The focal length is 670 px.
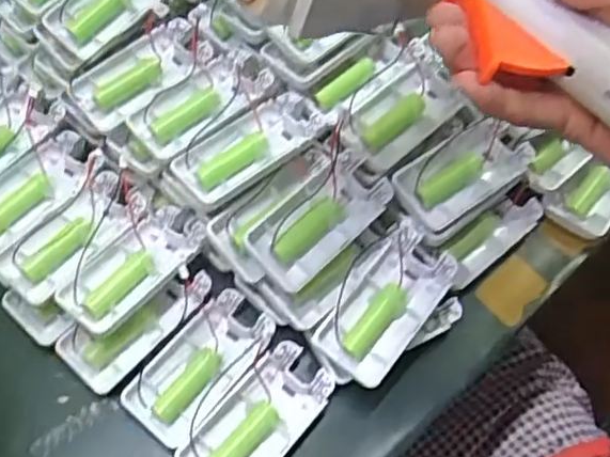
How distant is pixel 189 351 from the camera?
1.337 feet

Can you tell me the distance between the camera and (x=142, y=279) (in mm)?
402

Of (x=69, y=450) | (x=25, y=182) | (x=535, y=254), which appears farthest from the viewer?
(x=535, y=254)

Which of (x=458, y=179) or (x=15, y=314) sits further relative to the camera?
(x=458, y=179)

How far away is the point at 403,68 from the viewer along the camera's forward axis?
17.48 inches

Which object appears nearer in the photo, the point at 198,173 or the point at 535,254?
the point at 198,173

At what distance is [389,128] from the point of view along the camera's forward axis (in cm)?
43.6

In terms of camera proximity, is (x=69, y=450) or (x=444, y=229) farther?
(x=444, y=229)

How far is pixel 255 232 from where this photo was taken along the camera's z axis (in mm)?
390

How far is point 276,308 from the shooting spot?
0.408 meters

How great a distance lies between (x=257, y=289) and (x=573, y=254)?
21.7cm

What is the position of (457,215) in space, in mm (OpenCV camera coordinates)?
(95, -9, 431)

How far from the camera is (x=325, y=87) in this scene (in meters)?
0.435

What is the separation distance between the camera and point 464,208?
0.436m

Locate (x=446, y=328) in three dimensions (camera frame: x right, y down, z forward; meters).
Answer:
(0.085, 0.061, 0.420)

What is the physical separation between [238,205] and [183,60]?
12.0 centimetres

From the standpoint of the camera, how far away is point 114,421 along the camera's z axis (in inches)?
15.16

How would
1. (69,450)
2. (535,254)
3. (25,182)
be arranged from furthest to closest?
(535,254)
(25,182)
(69,450)

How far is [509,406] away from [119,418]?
36.0cm

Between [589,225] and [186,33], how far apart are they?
301mm

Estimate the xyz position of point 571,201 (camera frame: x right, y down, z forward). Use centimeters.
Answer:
(17.8, -1.9, 46.8)

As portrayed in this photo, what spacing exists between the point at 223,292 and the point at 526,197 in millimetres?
214
